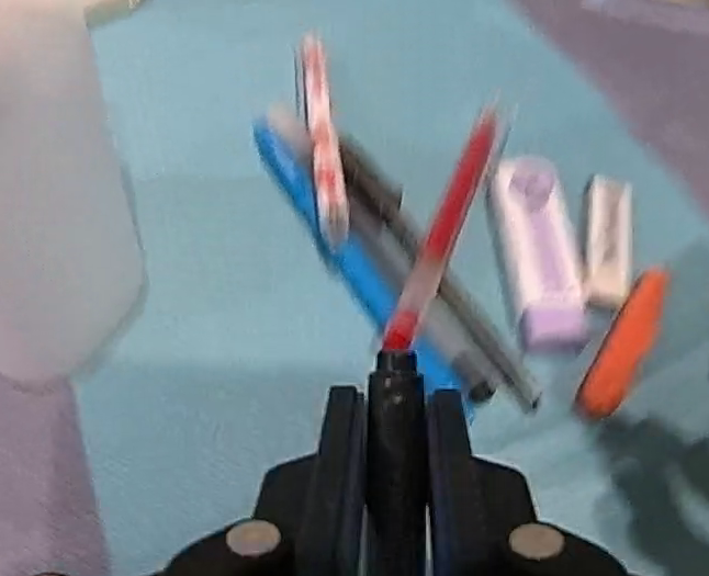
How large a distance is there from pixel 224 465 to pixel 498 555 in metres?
0.122

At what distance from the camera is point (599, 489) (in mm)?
185

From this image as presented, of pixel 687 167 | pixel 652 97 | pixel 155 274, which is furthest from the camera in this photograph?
pixel 652 97

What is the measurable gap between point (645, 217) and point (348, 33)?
16.7cm

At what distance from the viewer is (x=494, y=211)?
24.9 cm

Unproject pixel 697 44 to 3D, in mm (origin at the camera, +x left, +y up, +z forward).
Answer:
(-200, 141, 339)

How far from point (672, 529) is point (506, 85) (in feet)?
0.685

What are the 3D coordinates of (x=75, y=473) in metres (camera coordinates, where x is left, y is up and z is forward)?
(0.082, -0.055, 0.180)

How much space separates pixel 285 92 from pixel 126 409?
0.513ft

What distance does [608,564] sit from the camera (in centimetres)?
7.4

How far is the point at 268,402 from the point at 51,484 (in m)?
0.071

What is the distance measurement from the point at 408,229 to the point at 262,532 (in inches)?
6.47

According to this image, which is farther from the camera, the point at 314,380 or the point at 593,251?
the point at 593,251

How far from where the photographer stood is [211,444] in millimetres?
190

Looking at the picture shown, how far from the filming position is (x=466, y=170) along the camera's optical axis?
25.1 cm

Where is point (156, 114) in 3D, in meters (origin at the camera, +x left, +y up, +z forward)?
(0.085, 0.073, 0.272)

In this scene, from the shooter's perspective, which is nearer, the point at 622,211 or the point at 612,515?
the point at 612,515

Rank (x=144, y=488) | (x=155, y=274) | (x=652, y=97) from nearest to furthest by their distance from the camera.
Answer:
(x=144, y=488), (x=155, y=274), (x=652, y=97)

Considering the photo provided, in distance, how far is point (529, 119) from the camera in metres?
0.285

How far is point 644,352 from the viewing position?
8.20 inches

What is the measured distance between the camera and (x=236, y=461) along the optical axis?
187 mm

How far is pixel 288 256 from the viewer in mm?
233

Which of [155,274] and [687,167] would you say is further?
[687,167]
